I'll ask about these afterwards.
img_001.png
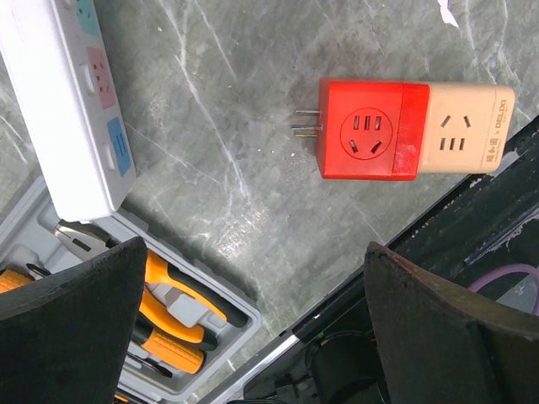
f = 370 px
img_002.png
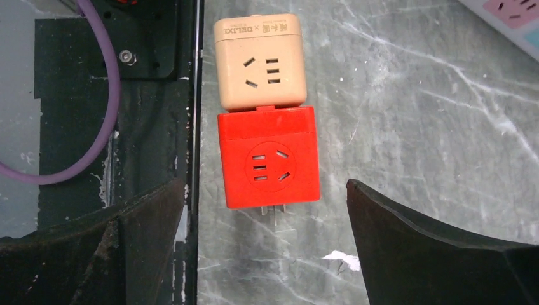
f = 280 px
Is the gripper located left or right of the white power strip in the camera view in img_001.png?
right
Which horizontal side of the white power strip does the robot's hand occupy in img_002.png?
left
